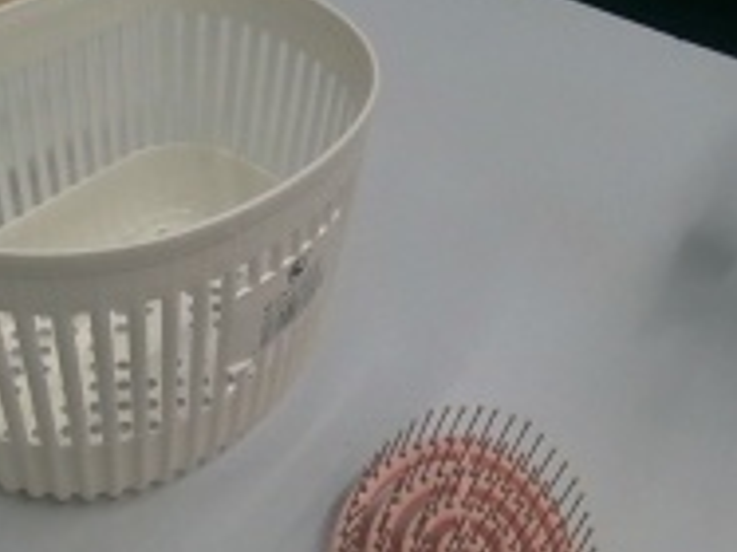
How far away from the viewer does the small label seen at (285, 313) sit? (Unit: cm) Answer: The depth is 23.6 cm.
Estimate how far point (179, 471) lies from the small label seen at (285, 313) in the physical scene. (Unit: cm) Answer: approx 6.2 cm
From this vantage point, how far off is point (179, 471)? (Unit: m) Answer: The camera is 0.254 m from point (179, 471).
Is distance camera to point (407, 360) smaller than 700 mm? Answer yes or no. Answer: Yes
